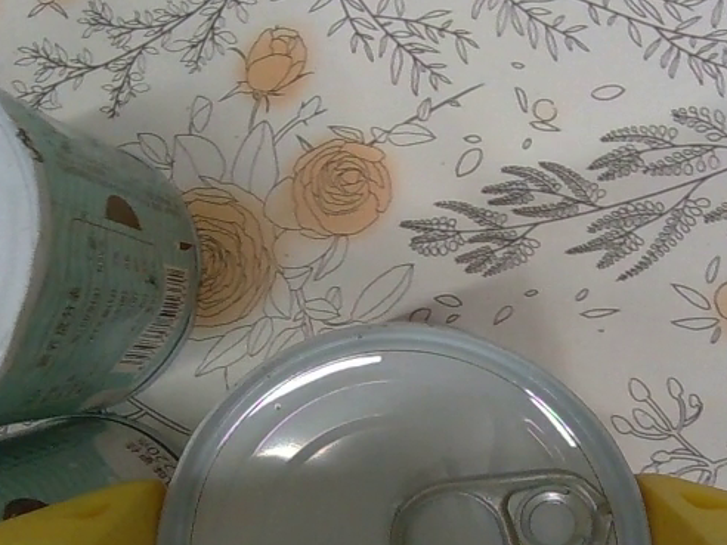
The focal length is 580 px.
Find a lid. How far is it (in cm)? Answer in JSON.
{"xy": [396, 482], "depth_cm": 8.6}
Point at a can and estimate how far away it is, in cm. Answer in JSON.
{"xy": [55, 248], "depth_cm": 9.9}
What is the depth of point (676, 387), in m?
0.142
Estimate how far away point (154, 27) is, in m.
0.161
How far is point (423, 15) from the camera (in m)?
0.154
